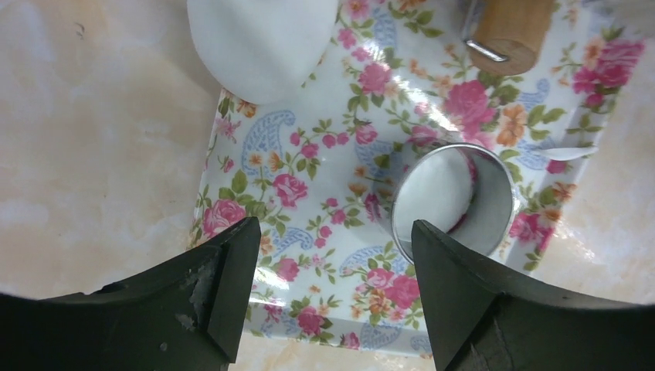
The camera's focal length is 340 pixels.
Q: Can you confirm the jaws are lined up with the wooden rolling pin located at (514, 21) to within 4 cm? Reply YES or NO.
A: NO
Q: The floral tray located at (394, 90): left or right of the hand?
A: Right
Q: Tell me whether the jaws would still fall short of the wooden rolling pin located at (514, 21) once pushed 3.8 cm along their axis. Reply YES or NO.
A: YES
Q: How far is the floral tray located at (394, 90) beyond where the jaws currently end, along the gripper axis in cm?
A: About 7.4 cm
